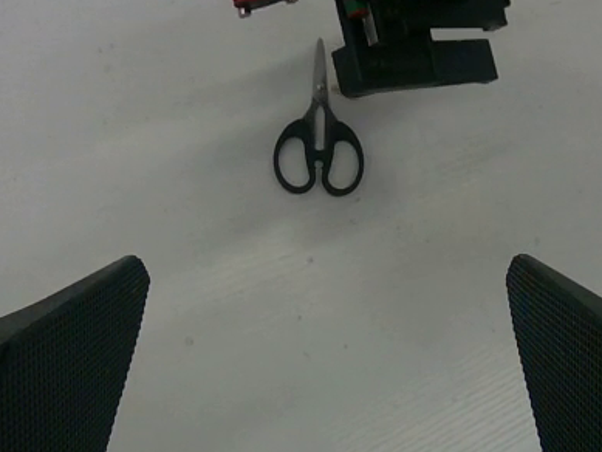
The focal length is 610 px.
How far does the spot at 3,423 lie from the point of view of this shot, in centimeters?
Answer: Approximately 9.5cm.
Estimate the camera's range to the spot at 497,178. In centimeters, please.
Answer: Approximately 40.0cm.
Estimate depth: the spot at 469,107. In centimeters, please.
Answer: Approximately 41.3cm.
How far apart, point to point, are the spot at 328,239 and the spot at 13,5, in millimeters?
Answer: Approximately 261mm.
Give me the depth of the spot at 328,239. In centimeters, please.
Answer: Approximately 38.0cm.
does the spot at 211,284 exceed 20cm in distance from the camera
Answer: Yes.
